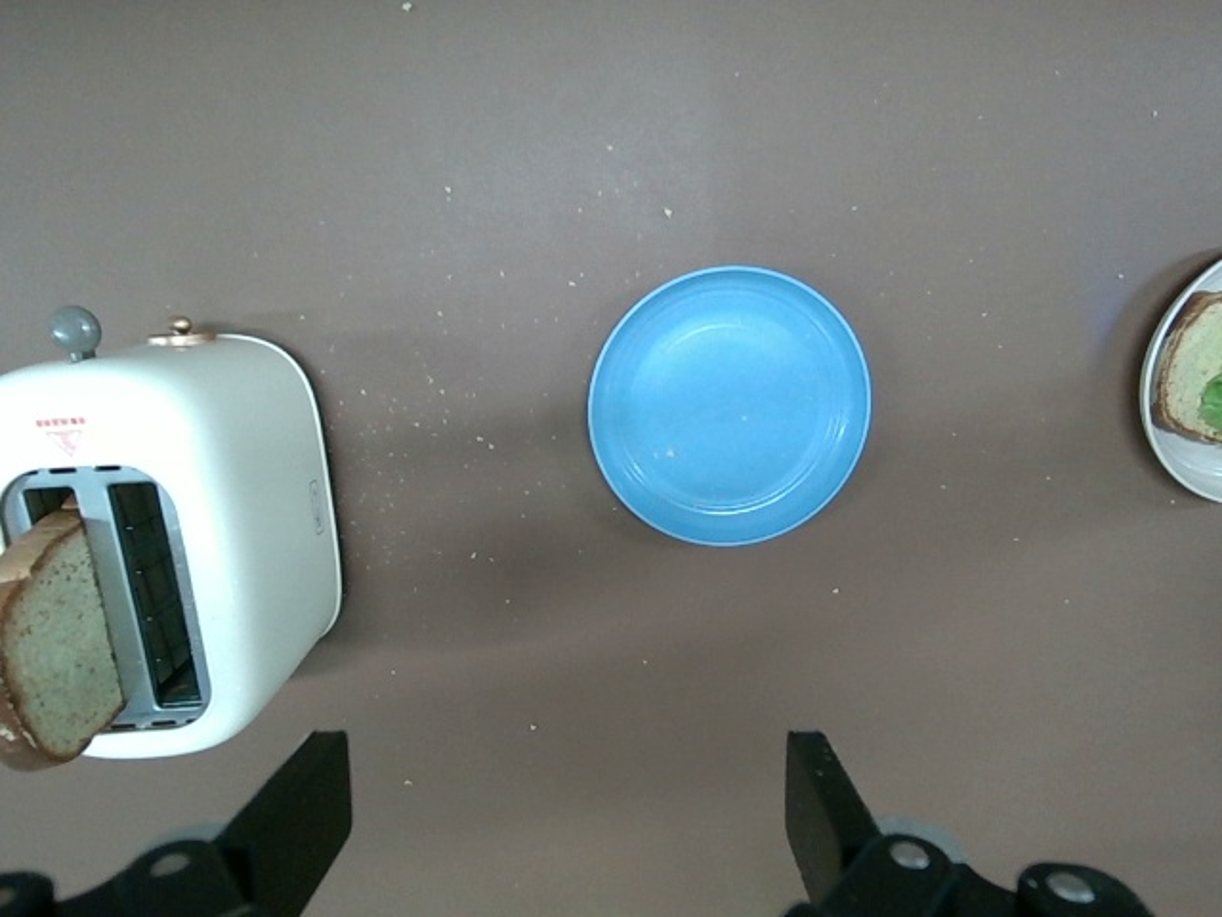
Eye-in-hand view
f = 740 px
1. To get to the blue plate near (x=732, y=381) in this view, which way must the toasted slice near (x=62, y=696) slide, left or right?
right
2. Does the blue plate near (x=732, y=381) measure wider than 9 cm? True or false?
true
3. Judging by the image, which way, down or up, should the toasted slice go to reach the toaster?
up
4. To get the toaster over to the blue plate near (x=732, y=381), would it have to go right or left in the image?
right
